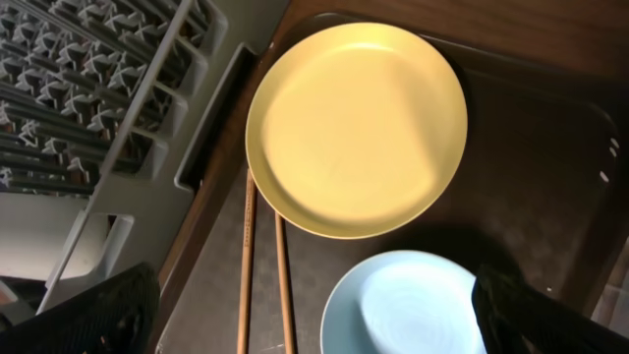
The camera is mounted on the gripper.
1. left or right to line up w/ the dark brown serving tray at pixel [527, 215]?
Options: right | left
right
2. How far ahead along the tool axis is the dark brown serving tray at pixel [527, 215] from the TCP?
Options: 0.065m | 0.128m | 0.252m | 0.033m
0.128m
